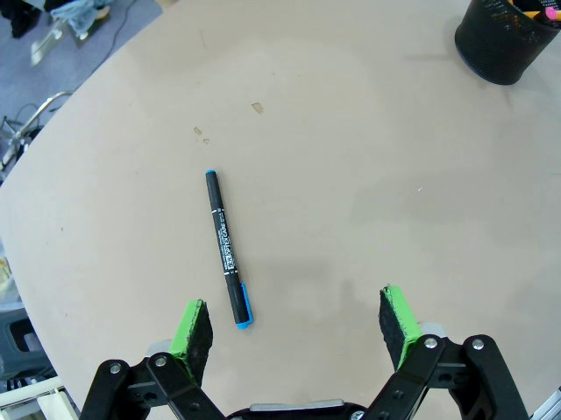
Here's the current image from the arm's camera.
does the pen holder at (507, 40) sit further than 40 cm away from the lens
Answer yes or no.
no
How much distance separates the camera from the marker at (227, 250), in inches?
9.8 in, roughly.
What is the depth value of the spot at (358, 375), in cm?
23.0 cm or so.
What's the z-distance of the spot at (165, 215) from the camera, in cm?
Roughly 27.0 cm.
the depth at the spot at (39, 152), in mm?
That's 311 mm.
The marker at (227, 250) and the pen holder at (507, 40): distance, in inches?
Close to 11.1 in.
